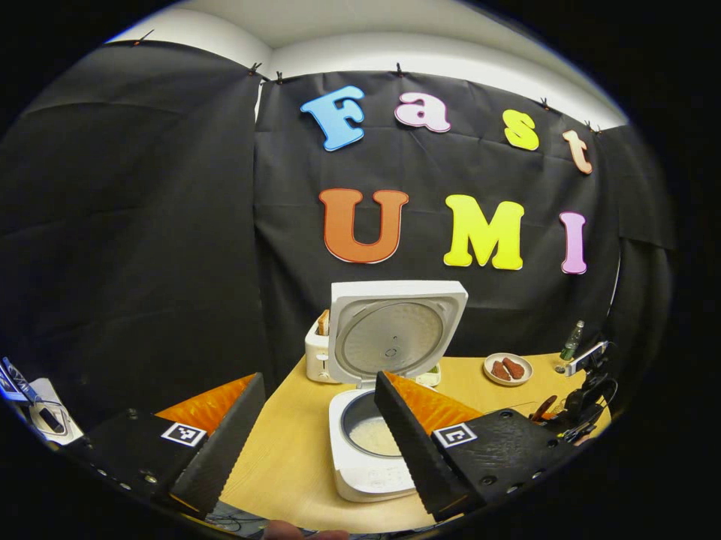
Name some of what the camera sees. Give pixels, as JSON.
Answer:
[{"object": "cooker", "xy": [368, 449]}]

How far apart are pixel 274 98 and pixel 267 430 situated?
1335 mm

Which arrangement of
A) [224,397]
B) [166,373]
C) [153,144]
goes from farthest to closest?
[166,373], [153,144], [224,397]

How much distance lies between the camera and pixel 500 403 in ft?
1.567

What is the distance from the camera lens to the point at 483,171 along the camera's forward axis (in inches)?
30.09

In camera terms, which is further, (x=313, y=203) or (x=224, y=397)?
(x=313, y=203)

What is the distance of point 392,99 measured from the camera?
734 mm

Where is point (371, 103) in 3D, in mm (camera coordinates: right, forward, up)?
(73, 743, 761)

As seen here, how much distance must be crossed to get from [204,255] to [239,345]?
0.418 metres

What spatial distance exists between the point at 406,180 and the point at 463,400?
833 mm

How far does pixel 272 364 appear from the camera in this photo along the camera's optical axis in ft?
3.202

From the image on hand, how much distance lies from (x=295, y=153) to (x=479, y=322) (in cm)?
103.9

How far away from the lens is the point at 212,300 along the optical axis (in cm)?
67.9

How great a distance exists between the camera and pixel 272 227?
2.828 ft

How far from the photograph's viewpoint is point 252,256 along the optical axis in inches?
33.12

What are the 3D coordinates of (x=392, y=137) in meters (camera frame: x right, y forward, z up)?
(0.139, 0.783, 0.572)

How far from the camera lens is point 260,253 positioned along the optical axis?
2.862 feet
